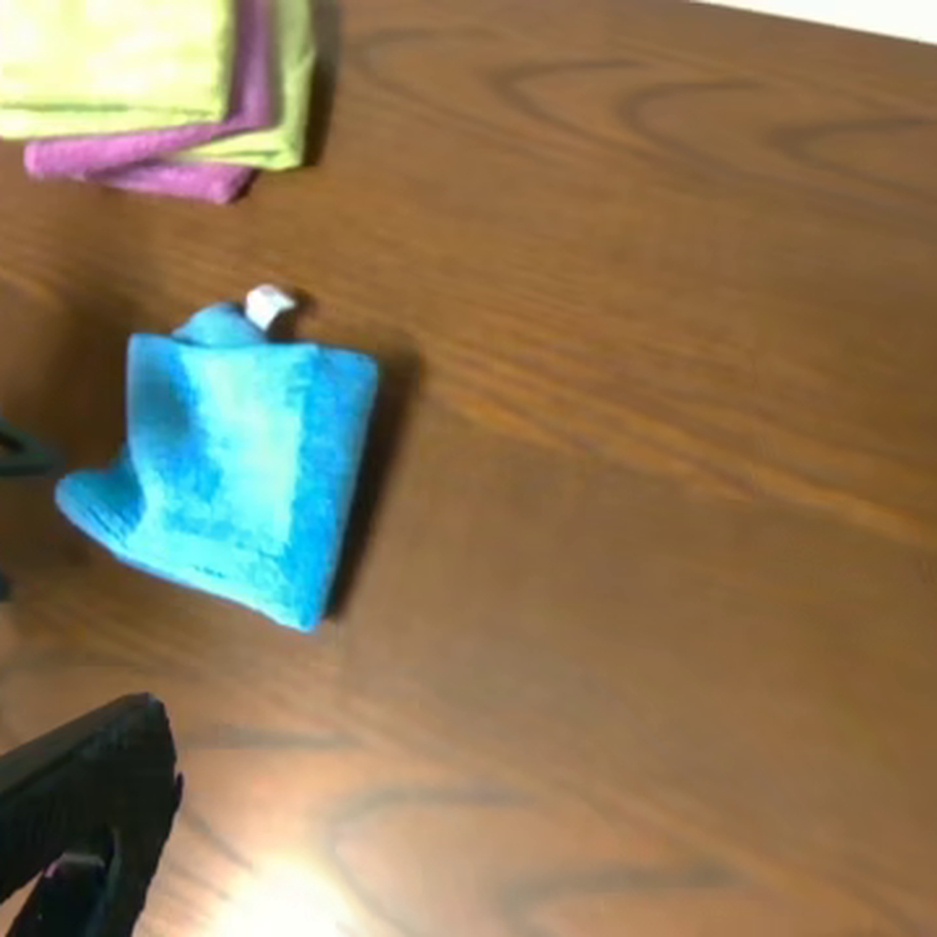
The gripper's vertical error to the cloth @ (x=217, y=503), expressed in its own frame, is 12.9 cm down.
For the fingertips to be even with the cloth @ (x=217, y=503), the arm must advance 31.6 cm.
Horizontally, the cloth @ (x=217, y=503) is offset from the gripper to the left.
